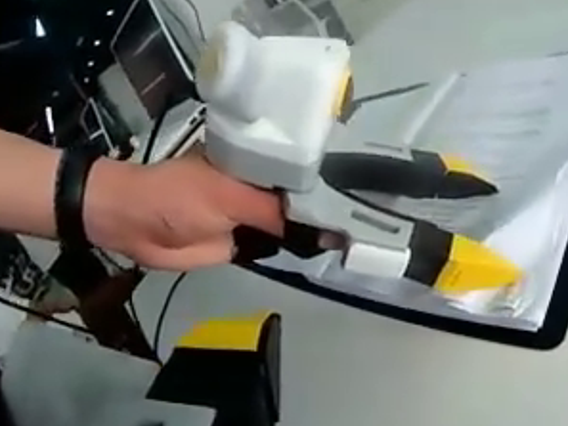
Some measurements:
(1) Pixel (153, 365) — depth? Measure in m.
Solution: 0.449 metres.
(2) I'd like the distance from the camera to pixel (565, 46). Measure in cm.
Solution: 33.4 centimetres.
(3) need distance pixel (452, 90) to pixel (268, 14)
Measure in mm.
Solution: 3539 millimetres.
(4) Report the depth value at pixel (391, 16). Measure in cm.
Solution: 96.7 centimetres.
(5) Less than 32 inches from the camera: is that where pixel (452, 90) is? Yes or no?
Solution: Yes.
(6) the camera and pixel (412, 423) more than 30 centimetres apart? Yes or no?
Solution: No.
